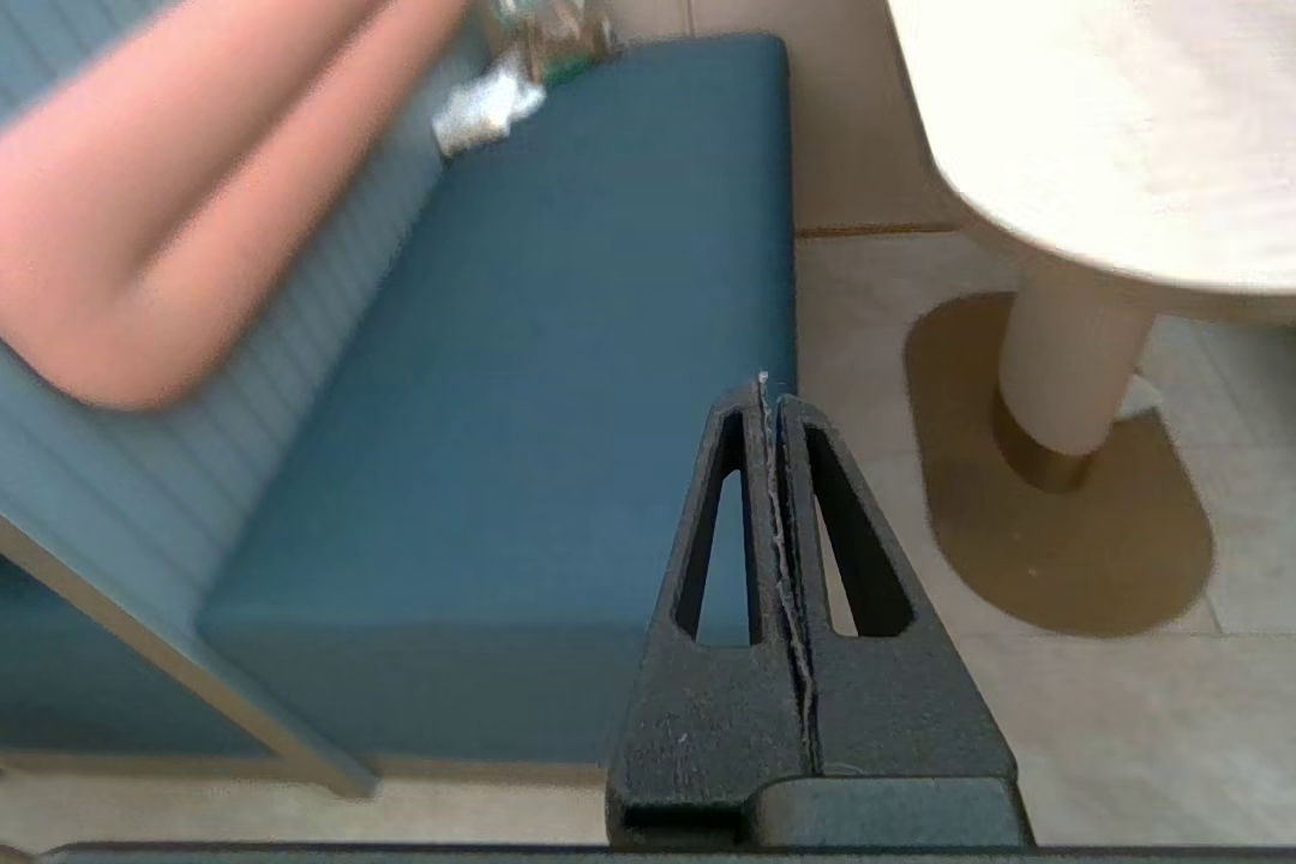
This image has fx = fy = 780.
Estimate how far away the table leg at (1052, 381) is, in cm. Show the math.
True size ≈ 17.3 cm
Edge pixels: (1001, 361), (1118, 407)
Apparent size = √((1118 - 1001)² + (407 - 361)²) = 126 px
Depth = focal length × true size / apparent size = 780 × 17.3 / 126 = 107.1 cm
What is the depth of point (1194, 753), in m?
0.934
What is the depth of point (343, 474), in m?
0.717
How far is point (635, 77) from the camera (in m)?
1.246
